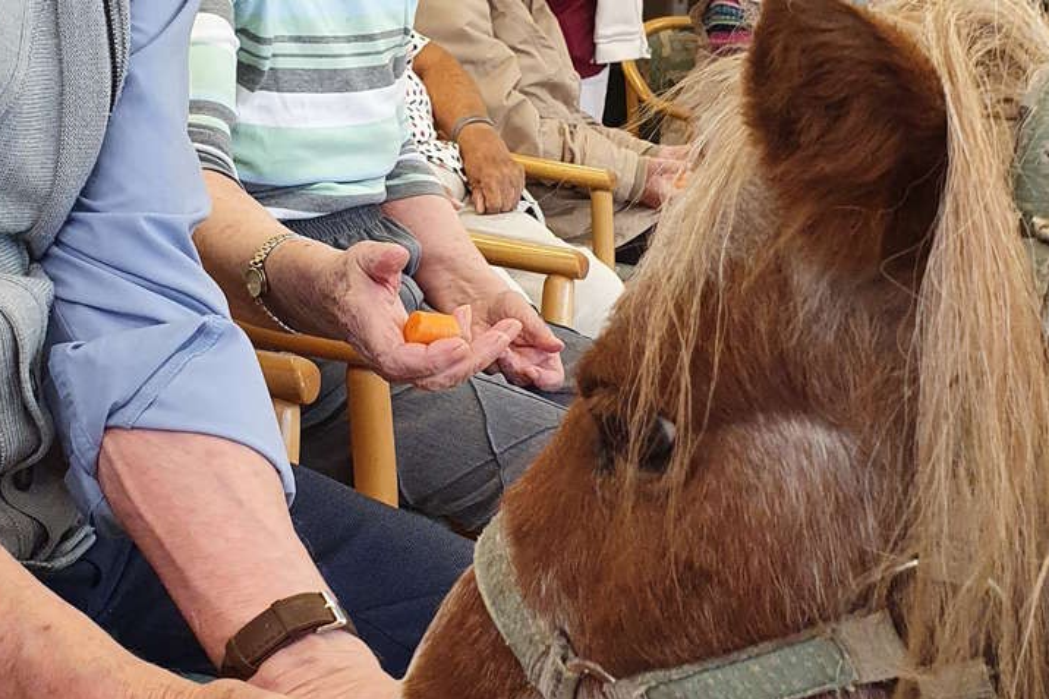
- How far is the spot at pixel 979,148 from me, looking through this camera? [centimetres] No need to be exact.
= 91
- What's the difference between how far the wristwatch located at 280,630 is and how far the spot at pixel 736,541 is from the camera? [centimetres] No need to be exact.
= 26
- So how far away from us is the spot at pixel 957,613 in this picture? [centimetres] No need to be exact.
= 93
- Could you estimate how far the spot at pixel 783,268 is from the camera? [centimetres] No need to be exact.
= 96
